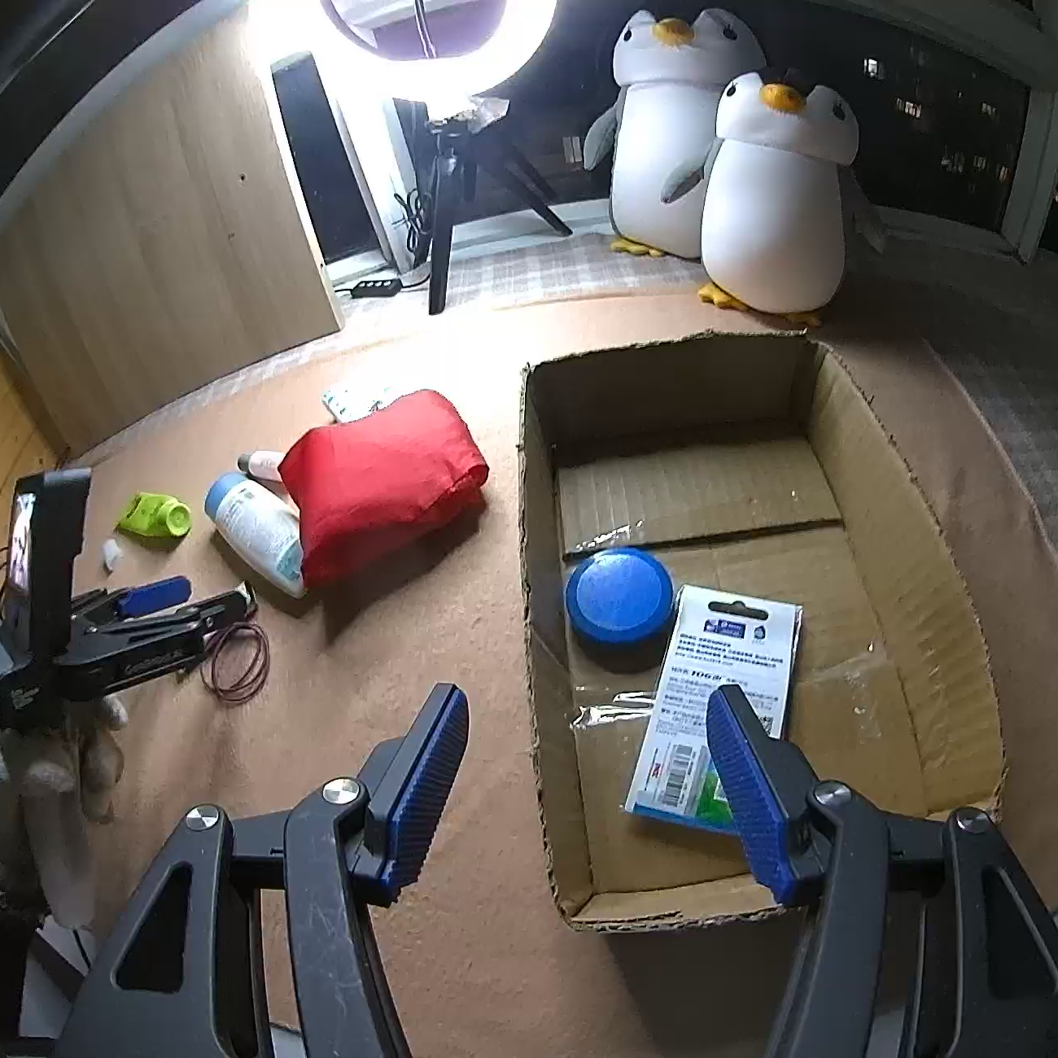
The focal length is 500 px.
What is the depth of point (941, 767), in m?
0.16
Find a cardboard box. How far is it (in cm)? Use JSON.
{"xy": [738, 456], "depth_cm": 27.4}
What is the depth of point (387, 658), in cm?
24.7
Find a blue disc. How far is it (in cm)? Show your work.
Location: (621, 589)
Edges: (566, 596), (672, 596)
Span in the image = 672 - 566 = 106 px
True span ≈ 4.8 cm
Distance = focal length × true span / span in the image = 500 × 4.8 / 106 = 22.6 cm
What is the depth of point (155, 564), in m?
0.31
